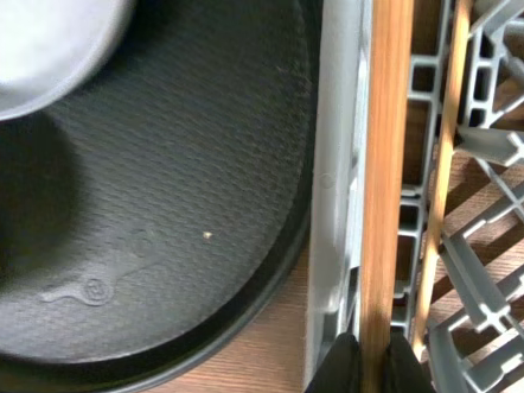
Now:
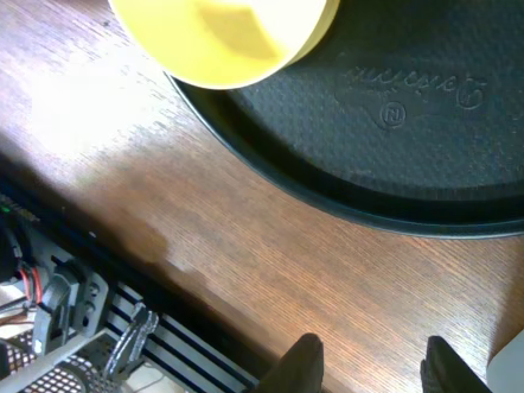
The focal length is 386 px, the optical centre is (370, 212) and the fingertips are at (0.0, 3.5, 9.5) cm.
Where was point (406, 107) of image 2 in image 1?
[102, 280]
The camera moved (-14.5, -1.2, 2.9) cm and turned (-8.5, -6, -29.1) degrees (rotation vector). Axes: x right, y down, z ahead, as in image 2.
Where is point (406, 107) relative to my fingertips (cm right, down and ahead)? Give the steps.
In image 1: (102, 280)
Lens distortion: small
With the camera's turn undone = (102, 280) rotated by (8.5, 6, 29.1) degrees = (169, 101)
Shift in x = 169 − 406 = -237 px
Pixels from centre = 169 − 370 = -201 px
Depth = (focal length × move right − pixels from centre × move ahead) / shift = (386 × (-14.5) − (-201) × 2.9) / (-237) = (-5597 − (-582.9)) / (-237) = -5014.1 / (-237) = 21.2 cm
Right of the camera = (x − centre x) × depth / focal length = (406 − 370) × 21.2 / 386 = 2.0 cm
Down from the camera = (y − centre y) × depth / focal length = (107 − 212) × 21.2 / 386 = -5.8 cm
From the fingertips = (right, down, depth) − fingertips = (2.0, -5.8, 21.2) − (0.0, 3.5, 9.5) = (2.0, -9.3, 11.7) cm
Between the fingers? no
